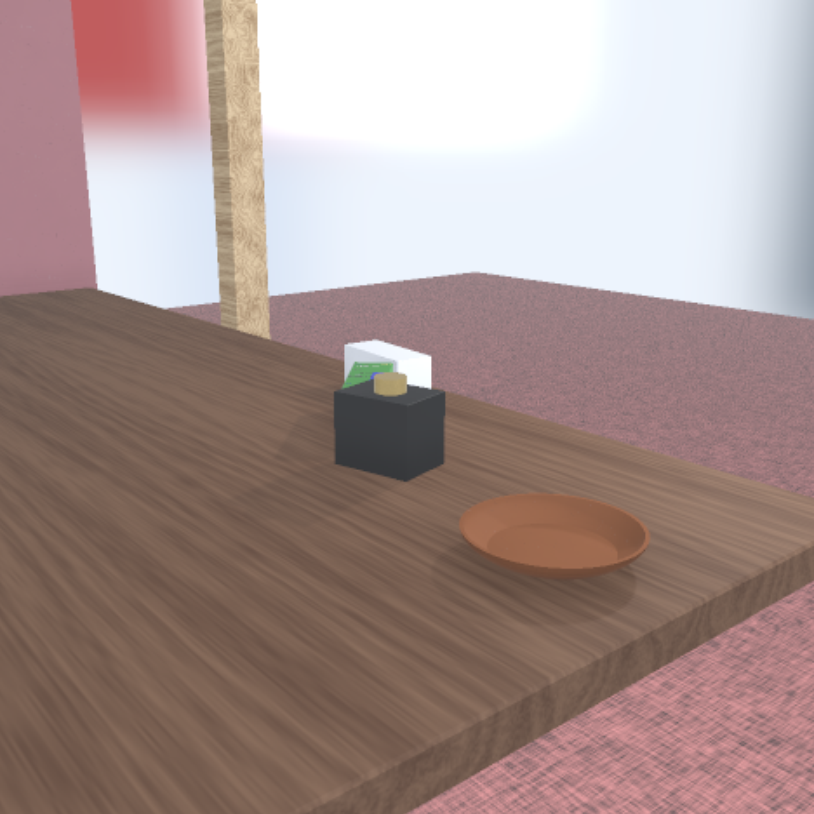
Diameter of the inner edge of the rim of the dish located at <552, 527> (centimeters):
10.7
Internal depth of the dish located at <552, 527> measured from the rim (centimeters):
1.4
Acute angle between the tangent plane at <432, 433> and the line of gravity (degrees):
0
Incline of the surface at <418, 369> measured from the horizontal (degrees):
90
